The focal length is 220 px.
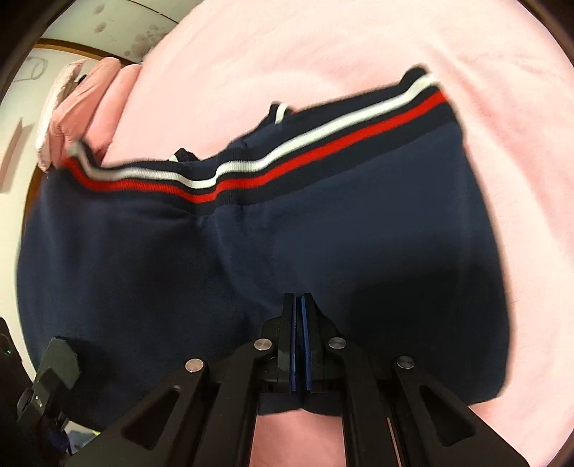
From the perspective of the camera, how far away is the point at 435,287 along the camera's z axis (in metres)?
0.10

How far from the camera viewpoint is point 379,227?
0.11 m

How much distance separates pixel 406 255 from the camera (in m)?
0.11

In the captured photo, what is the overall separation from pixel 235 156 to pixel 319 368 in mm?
144

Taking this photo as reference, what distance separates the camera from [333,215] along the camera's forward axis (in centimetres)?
12.6

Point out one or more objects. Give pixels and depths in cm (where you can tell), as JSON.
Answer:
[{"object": "folded navy garment", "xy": [323, 234], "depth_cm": 12.8}, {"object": "striped hem", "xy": [287, 165], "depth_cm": 13.7}, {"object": "pink bed cover", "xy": [394, 43]}]

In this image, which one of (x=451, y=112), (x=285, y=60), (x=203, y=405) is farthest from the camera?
(x=285, y=60)

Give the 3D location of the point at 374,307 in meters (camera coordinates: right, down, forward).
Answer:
(0.048, 0.036, 0.114)

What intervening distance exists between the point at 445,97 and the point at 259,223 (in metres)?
0.15

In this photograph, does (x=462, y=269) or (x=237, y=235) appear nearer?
(x=462, y=269)

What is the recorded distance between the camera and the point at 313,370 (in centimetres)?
6.6

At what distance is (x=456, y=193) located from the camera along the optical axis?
0.311ft

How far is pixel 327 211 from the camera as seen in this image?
12.7cm

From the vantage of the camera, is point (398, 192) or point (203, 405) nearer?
point (203, 405)

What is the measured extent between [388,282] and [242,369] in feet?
0.29

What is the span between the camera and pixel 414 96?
101mm

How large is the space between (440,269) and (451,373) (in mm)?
69

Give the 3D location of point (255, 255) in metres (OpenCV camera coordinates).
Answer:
(-0.022, 0.008, 0.146)
